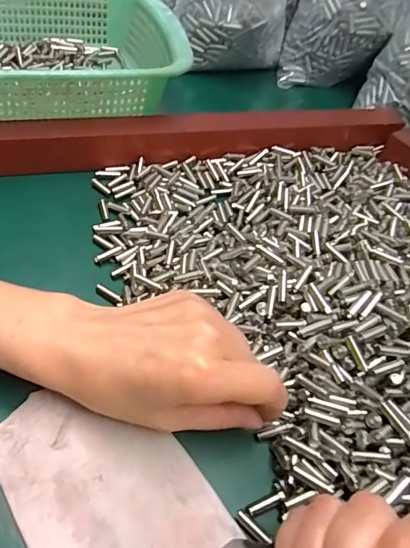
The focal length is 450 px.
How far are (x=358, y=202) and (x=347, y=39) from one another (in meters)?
0.214

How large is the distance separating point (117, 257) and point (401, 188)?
0.254m

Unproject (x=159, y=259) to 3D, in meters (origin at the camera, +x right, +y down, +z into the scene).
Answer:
(-0.033, -0.012, 0.320)

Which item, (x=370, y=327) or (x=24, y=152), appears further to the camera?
(x=24, y=152)

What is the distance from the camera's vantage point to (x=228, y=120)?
1.293 ft

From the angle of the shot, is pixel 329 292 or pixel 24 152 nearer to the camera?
pixel 329 292

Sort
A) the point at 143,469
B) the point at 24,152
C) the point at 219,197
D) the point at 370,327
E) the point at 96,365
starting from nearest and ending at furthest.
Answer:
the point at 96,365 < the point at 143,469 < the point at 370,327 < the point at 24,152 < the point at 219,197

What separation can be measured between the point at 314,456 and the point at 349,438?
24 mm

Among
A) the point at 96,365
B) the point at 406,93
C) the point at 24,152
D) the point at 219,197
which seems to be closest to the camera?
the point at 96,365

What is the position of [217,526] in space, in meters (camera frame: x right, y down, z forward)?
(0.004, 0.123, 0.242)

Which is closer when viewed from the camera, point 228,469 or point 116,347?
point 116,347

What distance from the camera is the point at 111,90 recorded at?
34.7cm

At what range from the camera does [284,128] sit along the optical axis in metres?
0.411

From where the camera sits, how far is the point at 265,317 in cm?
29.8

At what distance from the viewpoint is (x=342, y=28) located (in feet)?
1.567

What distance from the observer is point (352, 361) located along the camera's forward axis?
11.01 inches

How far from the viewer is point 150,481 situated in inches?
9.74

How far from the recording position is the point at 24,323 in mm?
229

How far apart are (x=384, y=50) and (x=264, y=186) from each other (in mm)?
235

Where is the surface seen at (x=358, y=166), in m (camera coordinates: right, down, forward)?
(0.143, -0.103, 0.437)

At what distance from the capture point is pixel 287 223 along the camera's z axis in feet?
1.193

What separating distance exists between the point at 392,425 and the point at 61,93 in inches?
12.36

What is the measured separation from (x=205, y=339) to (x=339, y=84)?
44.4cm
